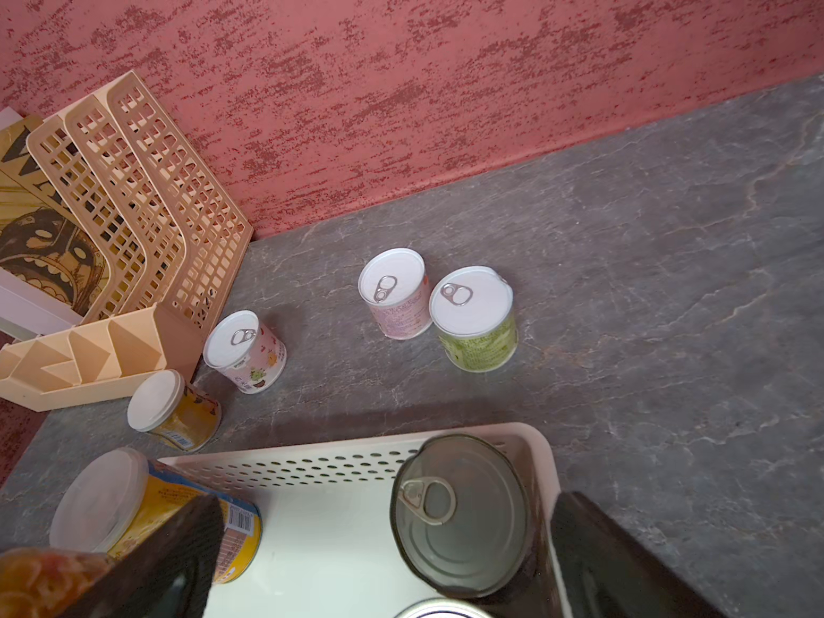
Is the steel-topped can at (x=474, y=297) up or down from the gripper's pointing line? down
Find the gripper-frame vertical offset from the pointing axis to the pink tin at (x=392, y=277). 0.052 m down
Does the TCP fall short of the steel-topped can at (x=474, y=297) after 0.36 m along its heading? no
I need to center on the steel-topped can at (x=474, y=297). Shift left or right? right
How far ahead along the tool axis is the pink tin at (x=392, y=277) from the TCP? 0.297 m
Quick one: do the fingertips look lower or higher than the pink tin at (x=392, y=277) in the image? lower
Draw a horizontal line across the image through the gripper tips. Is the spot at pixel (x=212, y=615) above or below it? below
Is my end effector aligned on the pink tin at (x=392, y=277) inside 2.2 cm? no
